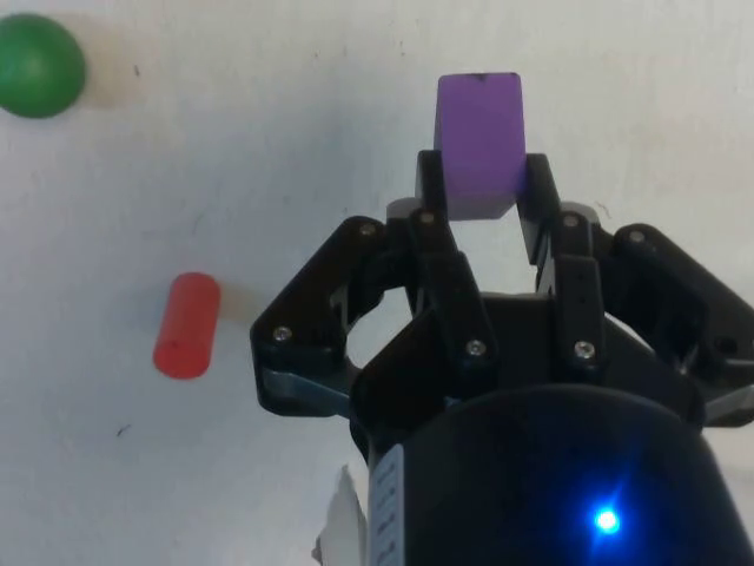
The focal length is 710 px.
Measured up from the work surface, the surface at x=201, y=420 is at 0 inches.
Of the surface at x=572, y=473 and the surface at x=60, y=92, the surface at x=60, y=92 is lower.
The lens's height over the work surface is 14 inches.
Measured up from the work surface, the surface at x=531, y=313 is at 9 inches.
